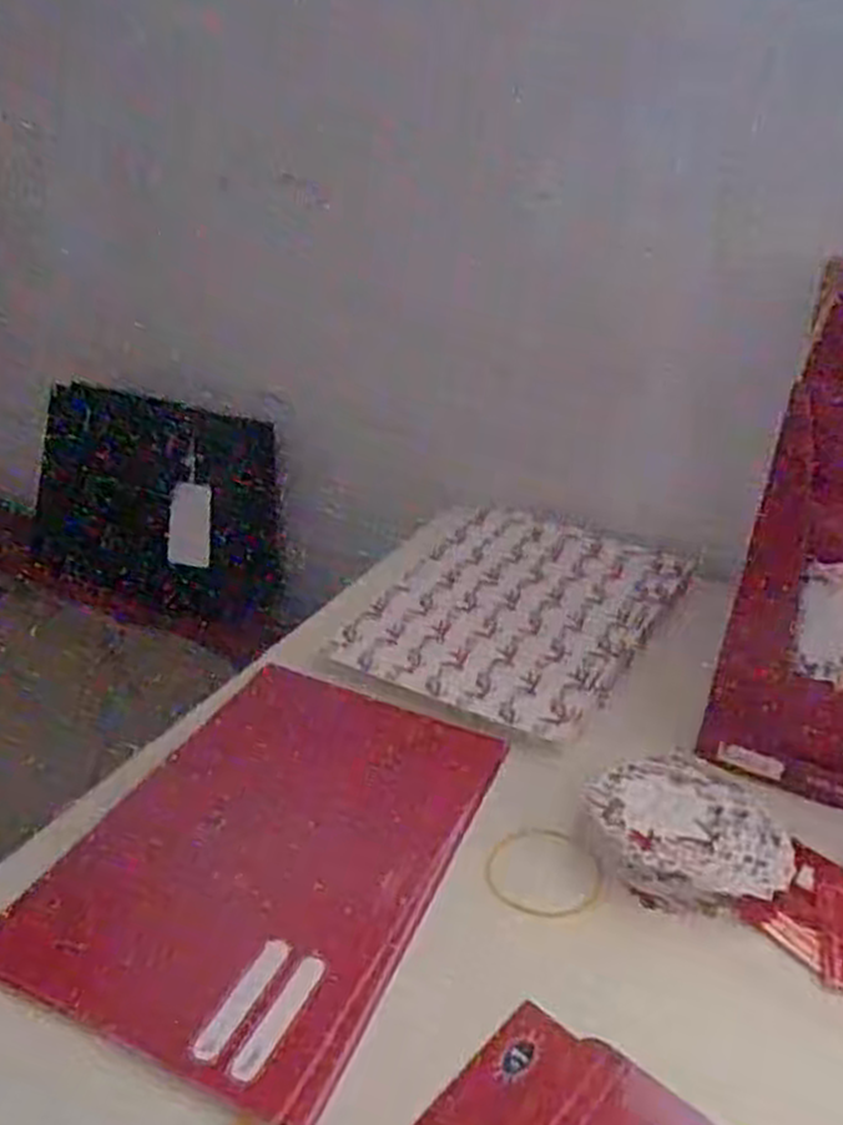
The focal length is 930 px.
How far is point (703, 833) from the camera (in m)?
0.474
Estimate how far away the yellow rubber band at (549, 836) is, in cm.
48.8
